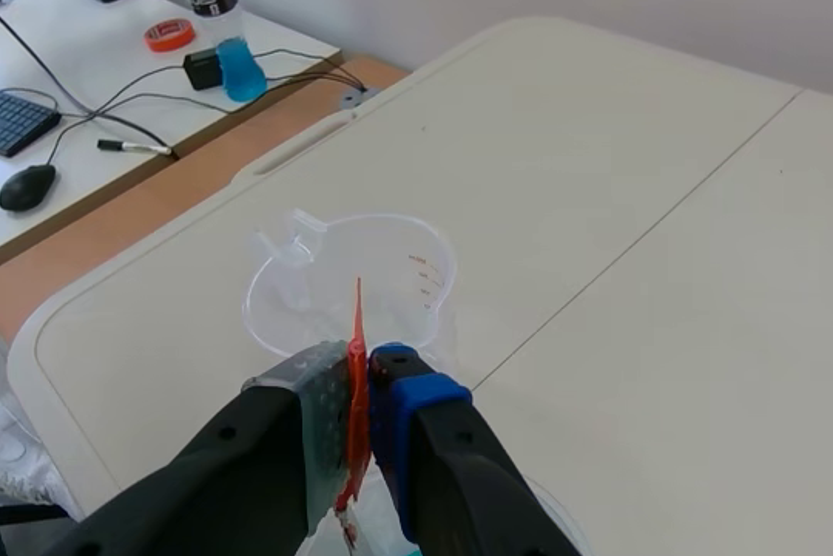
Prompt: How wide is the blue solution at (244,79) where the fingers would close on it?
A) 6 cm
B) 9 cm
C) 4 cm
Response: A) 6 cm

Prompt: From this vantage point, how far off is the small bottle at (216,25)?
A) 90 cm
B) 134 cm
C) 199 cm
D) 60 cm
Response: A) 90 cm

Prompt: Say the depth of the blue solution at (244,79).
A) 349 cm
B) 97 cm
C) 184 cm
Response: B) 97 cm

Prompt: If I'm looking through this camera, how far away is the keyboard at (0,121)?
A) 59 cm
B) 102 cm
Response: B) 102 cm

